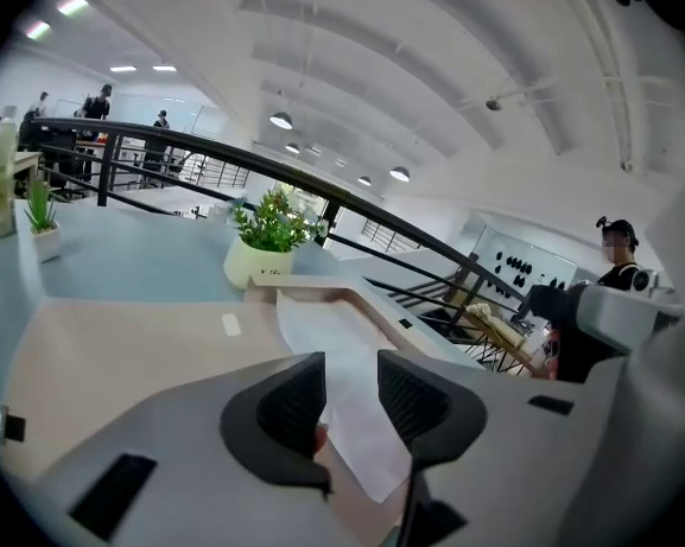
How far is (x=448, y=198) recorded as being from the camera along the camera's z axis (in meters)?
4.093

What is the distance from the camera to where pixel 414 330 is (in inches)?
11.65

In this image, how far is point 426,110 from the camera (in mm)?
2768

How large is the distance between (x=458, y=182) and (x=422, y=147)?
1432 millimetres

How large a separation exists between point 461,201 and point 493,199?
84.0 cm

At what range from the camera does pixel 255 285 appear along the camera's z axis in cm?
24.5

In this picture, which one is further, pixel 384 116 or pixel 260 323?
pixel 384 116

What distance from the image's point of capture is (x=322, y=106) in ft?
12.633

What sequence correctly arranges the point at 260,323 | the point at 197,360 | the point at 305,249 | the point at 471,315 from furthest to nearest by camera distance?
1. the point at 471,315
2. the point at 305,249
3. the point at 260,323
4. the point at 197,360

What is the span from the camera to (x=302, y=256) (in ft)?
1.933

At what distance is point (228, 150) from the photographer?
630 mm

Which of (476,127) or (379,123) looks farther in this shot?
(379,123)

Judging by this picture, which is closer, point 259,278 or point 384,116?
point 259,278

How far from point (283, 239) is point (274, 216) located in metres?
0.041

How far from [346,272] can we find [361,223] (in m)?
7.931

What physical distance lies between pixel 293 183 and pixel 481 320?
1.208m

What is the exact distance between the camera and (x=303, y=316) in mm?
294

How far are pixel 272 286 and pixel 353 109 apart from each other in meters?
5.476

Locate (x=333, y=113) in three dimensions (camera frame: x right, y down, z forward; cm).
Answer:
(-32.9, -455.6, 405.9)

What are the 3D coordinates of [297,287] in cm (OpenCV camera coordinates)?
(-7.2, 2.3, 28.4)

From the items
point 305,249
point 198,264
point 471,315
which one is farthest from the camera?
point 471,315

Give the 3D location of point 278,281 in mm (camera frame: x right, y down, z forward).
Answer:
(-98, 13, 267)

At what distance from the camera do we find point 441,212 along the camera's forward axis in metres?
4.321
